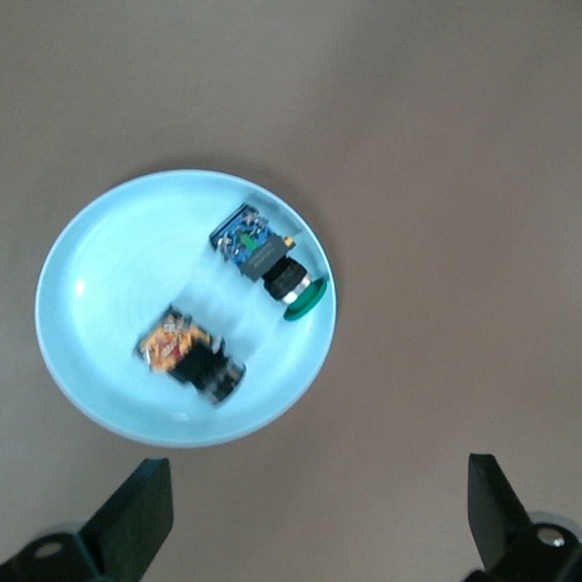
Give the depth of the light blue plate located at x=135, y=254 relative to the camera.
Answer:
31.9 cm.
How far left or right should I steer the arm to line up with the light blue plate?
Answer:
Left: 12.9 cm.
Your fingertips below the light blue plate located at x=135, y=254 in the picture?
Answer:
Yes.
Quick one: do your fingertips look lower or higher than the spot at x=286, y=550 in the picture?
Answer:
Higher.
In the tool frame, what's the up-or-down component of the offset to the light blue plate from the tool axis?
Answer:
Up: 6.2 cm.
